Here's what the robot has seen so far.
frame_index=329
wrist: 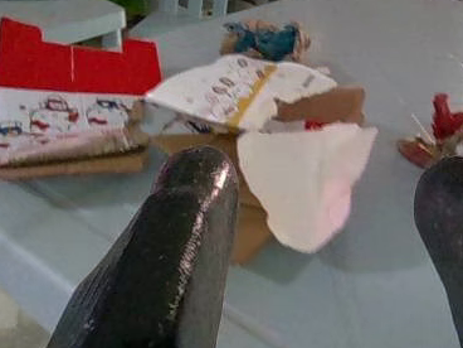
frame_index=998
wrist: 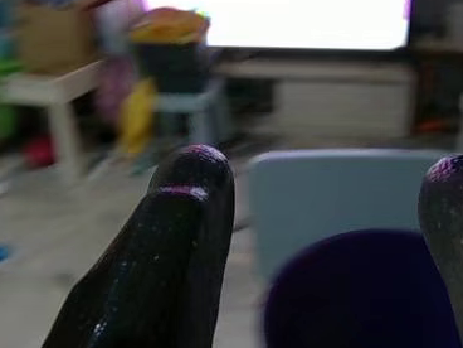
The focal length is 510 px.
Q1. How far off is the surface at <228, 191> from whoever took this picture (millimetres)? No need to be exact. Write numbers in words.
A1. Ninety-six millimetres.

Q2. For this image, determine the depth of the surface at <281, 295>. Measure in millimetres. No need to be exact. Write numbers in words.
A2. Five hundred twenty-nine millimetres.

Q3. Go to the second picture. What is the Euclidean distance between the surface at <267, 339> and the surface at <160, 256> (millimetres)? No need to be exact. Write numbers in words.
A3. Four hundred twenty-six millimetres.

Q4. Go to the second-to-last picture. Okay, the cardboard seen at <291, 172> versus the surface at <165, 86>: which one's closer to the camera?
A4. The cardboard seen at <291, 172>.

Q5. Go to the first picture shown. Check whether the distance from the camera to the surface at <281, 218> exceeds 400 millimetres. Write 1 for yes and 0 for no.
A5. 0

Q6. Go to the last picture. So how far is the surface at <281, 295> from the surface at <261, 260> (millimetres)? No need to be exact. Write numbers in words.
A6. One hundred seventy-eight millimetres.

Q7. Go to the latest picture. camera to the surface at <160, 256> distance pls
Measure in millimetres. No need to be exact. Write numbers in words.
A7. Sixty-six millimetres.

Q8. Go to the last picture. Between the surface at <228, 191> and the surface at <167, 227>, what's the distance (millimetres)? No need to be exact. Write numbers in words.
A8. Twenty-seven millimetres.

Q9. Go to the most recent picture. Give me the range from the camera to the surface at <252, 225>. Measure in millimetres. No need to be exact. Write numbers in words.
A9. Six hundred ninety-seven millimetres.

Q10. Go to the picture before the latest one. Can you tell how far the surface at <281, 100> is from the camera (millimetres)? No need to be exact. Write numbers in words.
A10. Three hundred millimetres.

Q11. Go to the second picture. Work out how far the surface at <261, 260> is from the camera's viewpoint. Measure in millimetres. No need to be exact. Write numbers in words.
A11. Seven hundred seven millimetres.

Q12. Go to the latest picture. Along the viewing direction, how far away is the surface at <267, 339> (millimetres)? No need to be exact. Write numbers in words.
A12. Four hundred sixty-seven millimetres.

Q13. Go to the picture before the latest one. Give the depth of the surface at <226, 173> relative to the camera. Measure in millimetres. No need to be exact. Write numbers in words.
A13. Ninety-seven millimetres.

